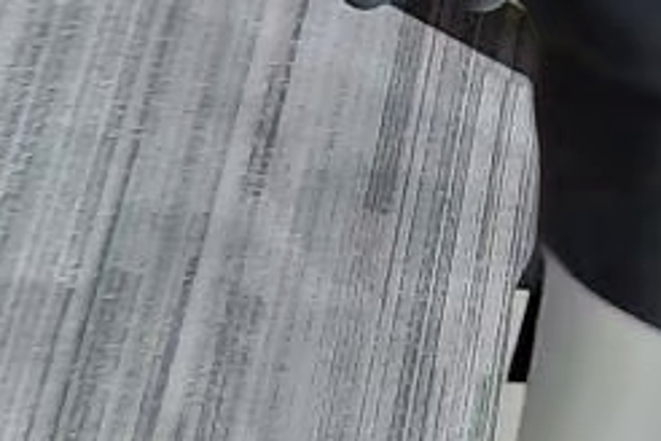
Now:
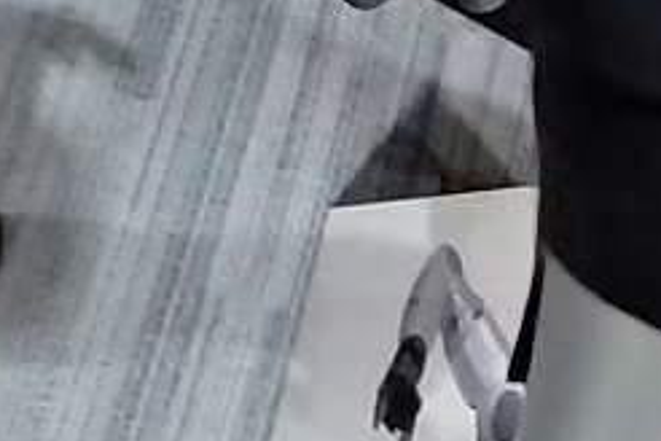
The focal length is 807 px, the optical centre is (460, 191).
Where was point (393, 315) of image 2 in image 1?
hidden
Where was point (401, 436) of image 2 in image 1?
out of view
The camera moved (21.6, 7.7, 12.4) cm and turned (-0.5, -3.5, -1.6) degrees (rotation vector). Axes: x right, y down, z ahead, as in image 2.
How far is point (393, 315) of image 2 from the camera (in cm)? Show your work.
In image 1: hidden, so can't triangulate
Depth by eye: about 54.1 cm
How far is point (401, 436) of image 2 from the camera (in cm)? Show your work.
In image 1: out of view, so can't triangulate
Depth by eye: about 48.7 cm
